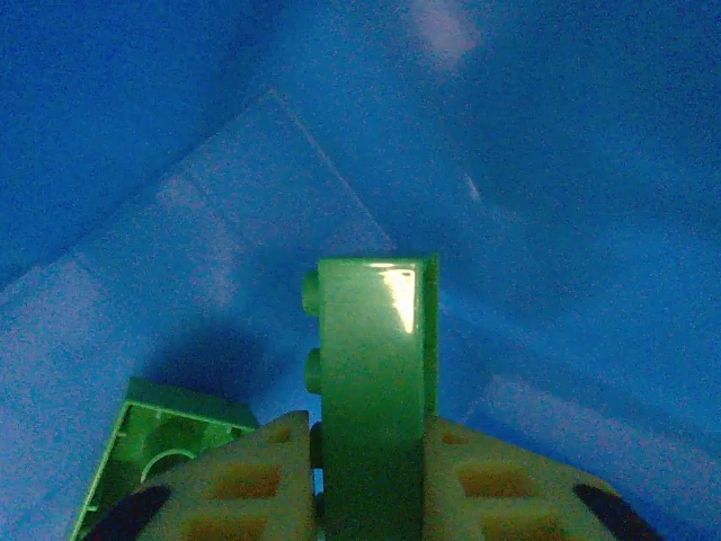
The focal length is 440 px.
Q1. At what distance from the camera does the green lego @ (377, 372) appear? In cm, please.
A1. About 7.7 centimetres

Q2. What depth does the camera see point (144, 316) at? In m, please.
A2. About 0.115 metres

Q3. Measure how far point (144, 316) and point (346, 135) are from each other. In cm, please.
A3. About 7.0 centimetres

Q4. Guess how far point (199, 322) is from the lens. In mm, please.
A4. About 120 millimetres

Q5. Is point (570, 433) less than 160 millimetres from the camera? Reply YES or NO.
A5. YES

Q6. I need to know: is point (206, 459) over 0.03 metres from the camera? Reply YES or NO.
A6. YES

